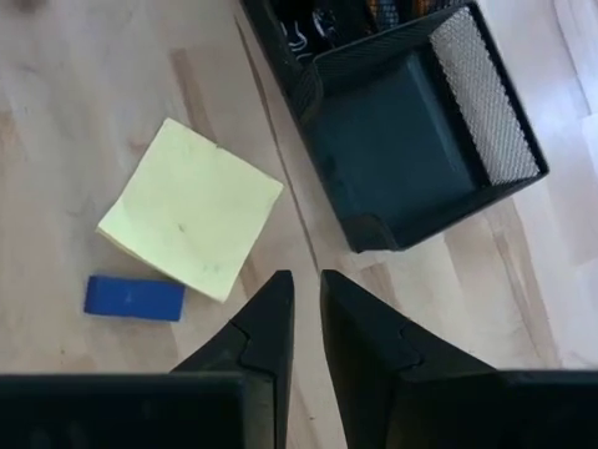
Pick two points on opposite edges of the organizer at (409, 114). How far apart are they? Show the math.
Physical span ≈ 11.3 cm
Edge pixels: (301, 134), (497, 48)
Apparent span = sqrt((497 - 301)^2 + (134 - 48)^2) = 214 px
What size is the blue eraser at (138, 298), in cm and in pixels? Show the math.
Physical span ≈ 4.8 cm
Edge pixels: (87, 294), (182, 302)
Apparent span = sqrt((182 - 87)^2 + (302 - 294)^2) = 95 px
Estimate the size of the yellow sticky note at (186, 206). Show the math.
Physical span ≈ 7.6 cm
Edge pixels: (134, 176), (254, 245)
Apparent span = sqrt((254 - 134)^2 + (245 - 176)^2) = 138 px
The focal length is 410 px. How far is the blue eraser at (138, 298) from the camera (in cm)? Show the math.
Depth = focal length * physical span / apparent span = 410 * 4.8 / 95 = 20.7 cm
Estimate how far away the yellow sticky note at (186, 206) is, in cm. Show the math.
Depth = focal length * physical span / apparent span = 410 * 7.6 / 138 = 22.6 cm
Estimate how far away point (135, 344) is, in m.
0.216
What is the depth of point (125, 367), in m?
0.214
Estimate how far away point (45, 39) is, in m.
0.217
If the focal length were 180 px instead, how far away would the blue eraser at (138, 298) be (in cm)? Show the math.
Depth = focal length * physical span / apparent span = 180 * 4.8 / 95 = 9.1 cm
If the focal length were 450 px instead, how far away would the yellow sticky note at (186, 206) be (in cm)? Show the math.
Depth = focal length * physical span / apparent span = 450 * 7.6 / 138 = 24.8 cm
